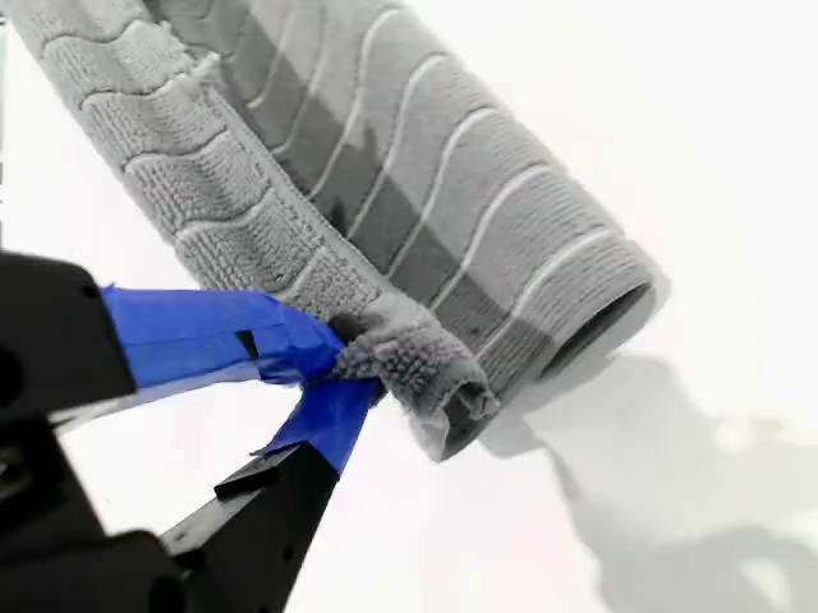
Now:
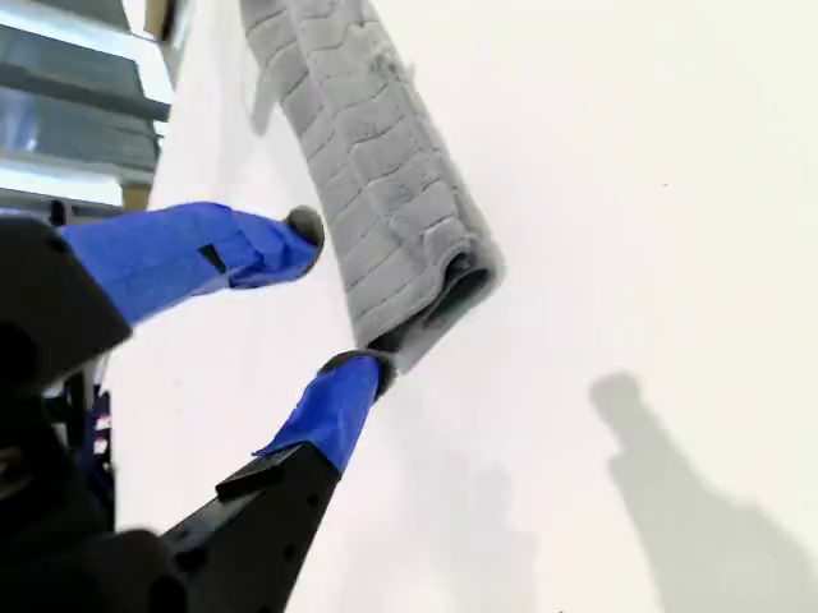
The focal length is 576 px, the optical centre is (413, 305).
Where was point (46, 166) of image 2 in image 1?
out of view
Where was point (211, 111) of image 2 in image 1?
[9, 122]
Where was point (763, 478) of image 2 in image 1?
out of view
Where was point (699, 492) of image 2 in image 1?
out of view
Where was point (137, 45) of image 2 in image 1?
out of view
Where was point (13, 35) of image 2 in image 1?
out of view
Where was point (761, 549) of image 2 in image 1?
out of view
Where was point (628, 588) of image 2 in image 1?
out of view
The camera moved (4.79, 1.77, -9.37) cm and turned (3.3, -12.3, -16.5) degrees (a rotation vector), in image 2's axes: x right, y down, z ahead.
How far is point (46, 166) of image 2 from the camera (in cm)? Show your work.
Match in image 1: out of view, so can't triangulate
Depth ≈ 259.5 cm
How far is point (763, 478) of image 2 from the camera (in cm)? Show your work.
Match in image 1: out of view, so can't triangulate
Depth ≈ 17.1 cm
